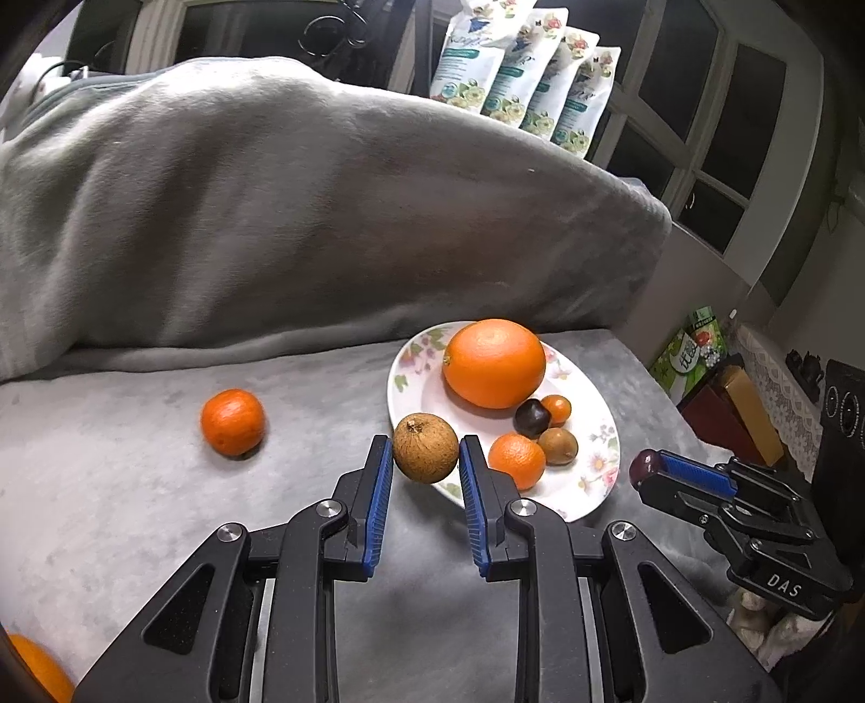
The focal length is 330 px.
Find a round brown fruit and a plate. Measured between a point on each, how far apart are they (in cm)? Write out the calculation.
Round brown fruit: at (426, 448), depth ≈ 11.4 cm
Plate: at (417, 373), depth ≈ 23.1 cm
Gap in the image plane ≈ 2.2 cm
Depth gap = 23.1 - 11.4 = 11.7 cm
Distance = √(gap in the image plane² + depth gap²) = √(2.2² + 11.7²) = 11.9 cm
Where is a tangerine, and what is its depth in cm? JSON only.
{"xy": [233, 422], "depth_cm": 15.7}
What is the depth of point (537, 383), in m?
0.23
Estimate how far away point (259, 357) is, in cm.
23.3
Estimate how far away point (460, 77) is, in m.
0.29
